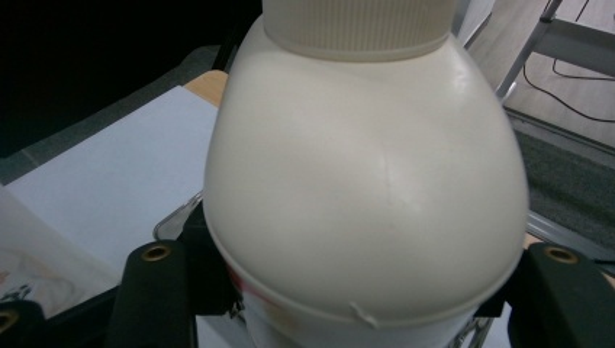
(1) Is point (89, 126) more than 200 centimetres from where the picture was taken? Write 1 for yes and 0 for no.
Solution: 0
(2) How far off is point (48, 109) from whoever took this picture?
Solution: 108.9 centimetres.
(3) In this photo, does point (144, 196) lie less than 70 centimetres from the point the shot was taken from? Write 1 for yes and 0 for no.
Solution: 1
